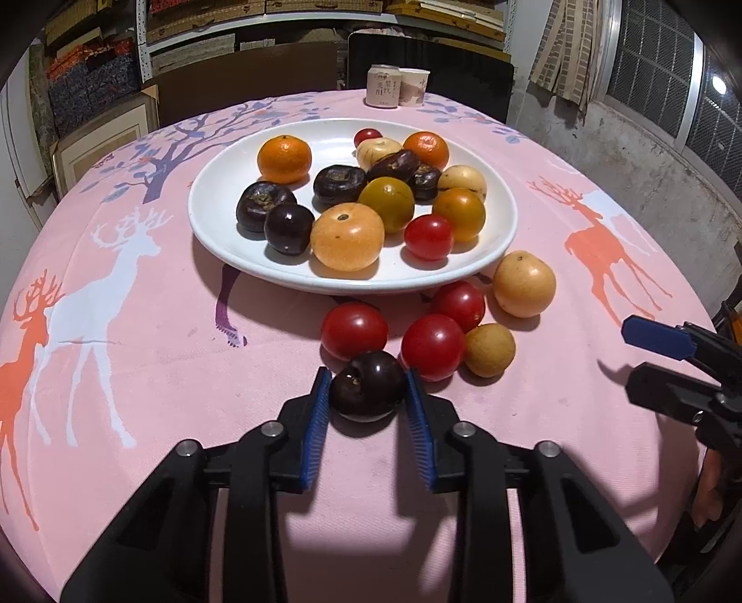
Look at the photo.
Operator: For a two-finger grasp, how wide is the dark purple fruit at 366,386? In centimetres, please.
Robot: Approx. 3.2 cm
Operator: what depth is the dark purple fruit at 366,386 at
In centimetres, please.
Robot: Approx. 10.6 cm
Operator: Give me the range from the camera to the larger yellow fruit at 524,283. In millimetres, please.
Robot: Approx. 143 mm
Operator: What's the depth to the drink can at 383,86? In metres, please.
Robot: Approx. 0.416 m
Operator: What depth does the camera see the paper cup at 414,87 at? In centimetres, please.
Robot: Approx. 44.2 cm
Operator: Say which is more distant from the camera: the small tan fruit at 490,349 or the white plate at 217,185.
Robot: The white plate
